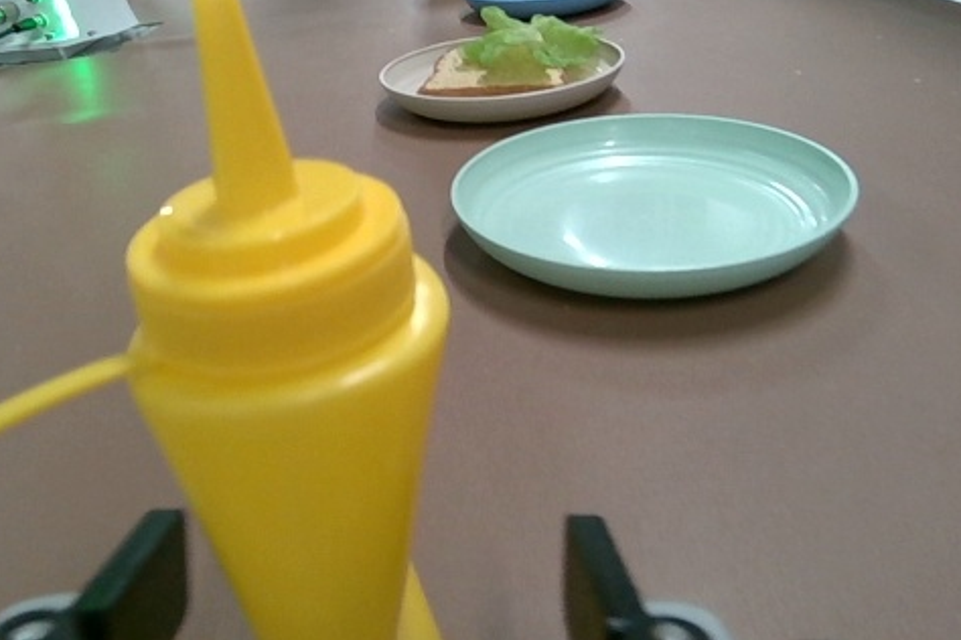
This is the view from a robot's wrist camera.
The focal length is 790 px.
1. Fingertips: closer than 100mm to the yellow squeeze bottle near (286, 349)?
yes
